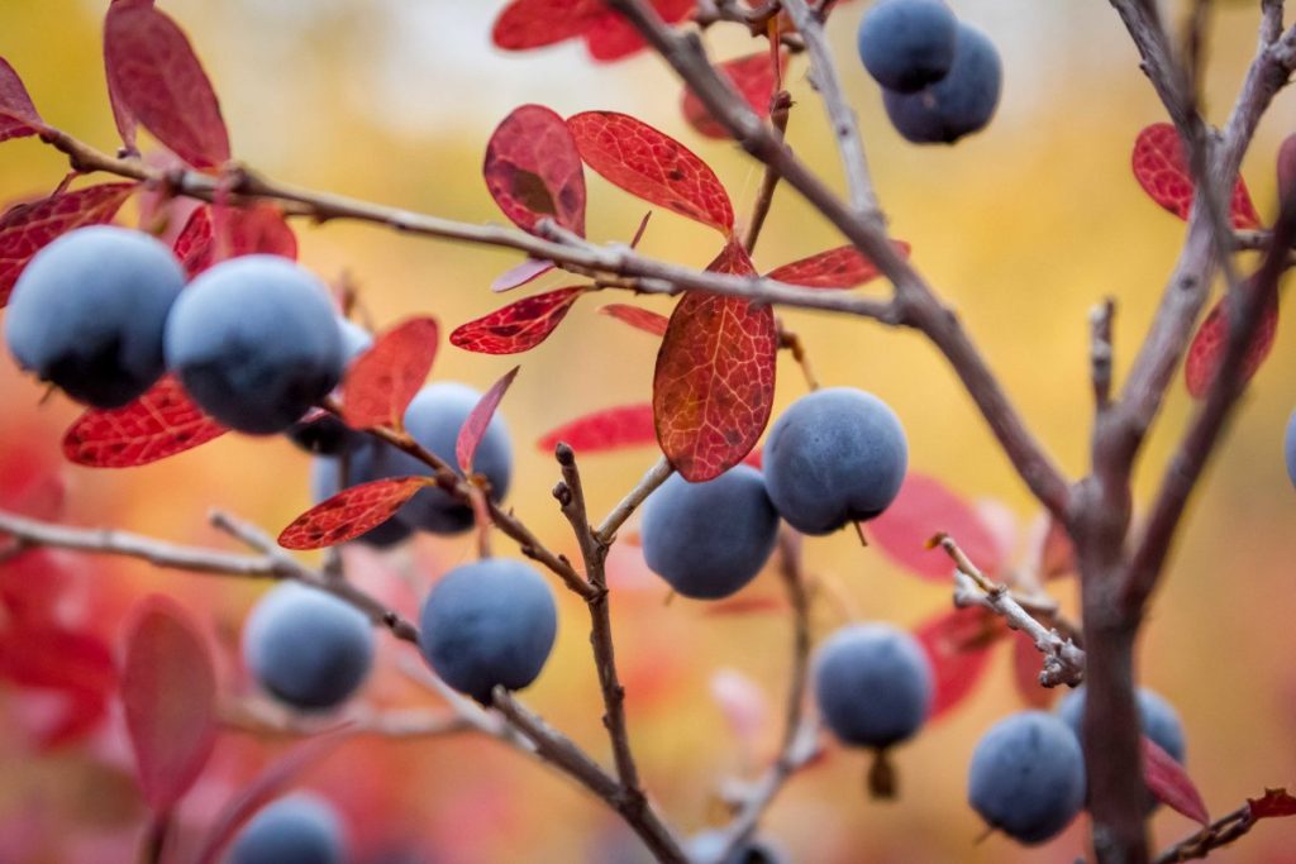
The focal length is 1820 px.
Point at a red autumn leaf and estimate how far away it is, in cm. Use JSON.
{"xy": [714, 377], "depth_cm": 11.5}
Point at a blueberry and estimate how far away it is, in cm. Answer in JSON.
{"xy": [256, 342], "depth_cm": 9.8}
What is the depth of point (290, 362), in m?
0.100
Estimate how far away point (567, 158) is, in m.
0.114
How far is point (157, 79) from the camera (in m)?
0.105
